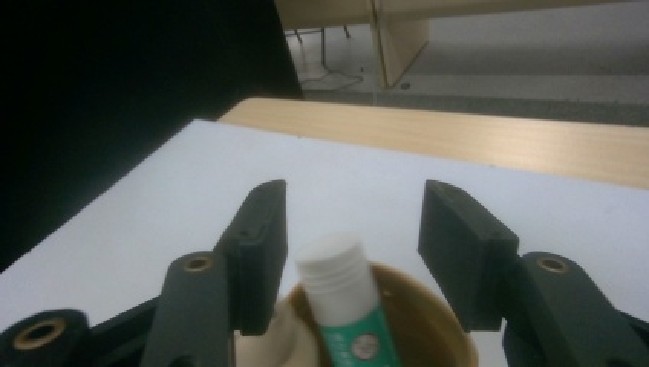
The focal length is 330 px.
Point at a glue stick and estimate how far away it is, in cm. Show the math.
Location: (339, 285)
Opposite edges: (315, 318), (379, 295)
Apparent span = √((379 - 315)² + (318 - 295)²) = 68 px
True span ≈ 2.6 cm
Distance from the camera = focal length × true span / apparent span = 330 × 2.6 / 68 = 12.6 cm
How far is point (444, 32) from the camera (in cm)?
206.9
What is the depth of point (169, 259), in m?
0.287
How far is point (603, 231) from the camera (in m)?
0.203
